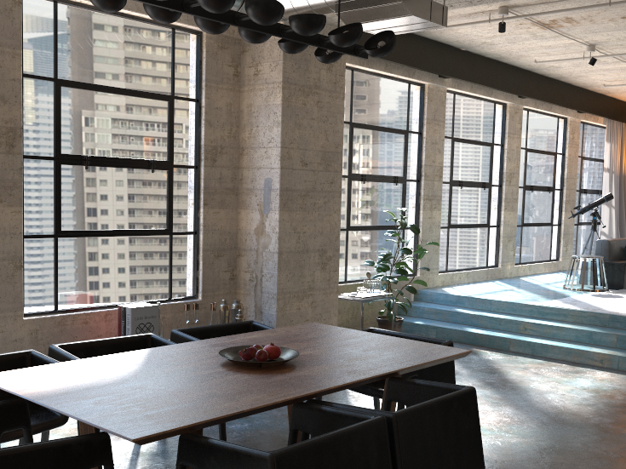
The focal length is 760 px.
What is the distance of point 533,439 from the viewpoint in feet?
17.1

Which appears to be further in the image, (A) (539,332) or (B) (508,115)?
(B) (508,115)

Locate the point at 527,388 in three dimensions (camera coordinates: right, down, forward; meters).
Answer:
(1.91, 1.38, 6.65)

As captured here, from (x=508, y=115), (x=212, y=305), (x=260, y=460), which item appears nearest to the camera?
(x=260, y=460)

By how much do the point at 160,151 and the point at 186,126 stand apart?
0.38 metres

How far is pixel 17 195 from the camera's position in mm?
5879

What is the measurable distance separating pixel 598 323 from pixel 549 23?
340cm

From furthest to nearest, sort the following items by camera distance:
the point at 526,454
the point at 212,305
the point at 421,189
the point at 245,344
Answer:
the point at 421,189 > the point at 212,305 > the point at 526,454 > the point at 245,344

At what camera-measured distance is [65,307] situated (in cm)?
630

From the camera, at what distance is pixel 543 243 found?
510 inches

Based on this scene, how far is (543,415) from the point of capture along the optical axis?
5.80 m

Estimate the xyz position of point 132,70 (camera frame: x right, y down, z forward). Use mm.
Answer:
(-1568, -1426, 6667)

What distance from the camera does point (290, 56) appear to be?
23.6ft

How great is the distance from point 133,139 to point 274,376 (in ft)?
11.9

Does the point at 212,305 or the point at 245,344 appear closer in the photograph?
the point at 245,344

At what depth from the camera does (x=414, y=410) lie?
331cm

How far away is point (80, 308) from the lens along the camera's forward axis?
637 centimetres

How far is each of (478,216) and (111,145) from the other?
6297mm

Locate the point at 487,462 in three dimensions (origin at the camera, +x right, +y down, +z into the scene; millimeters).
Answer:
(1110, 1451, 4725)

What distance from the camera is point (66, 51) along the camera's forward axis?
6197mm

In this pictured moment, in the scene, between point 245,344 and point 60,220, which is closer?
point 245,344

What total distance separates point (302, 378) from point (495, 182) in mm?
8469

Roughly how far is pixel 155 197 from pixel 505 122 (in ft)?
21.6
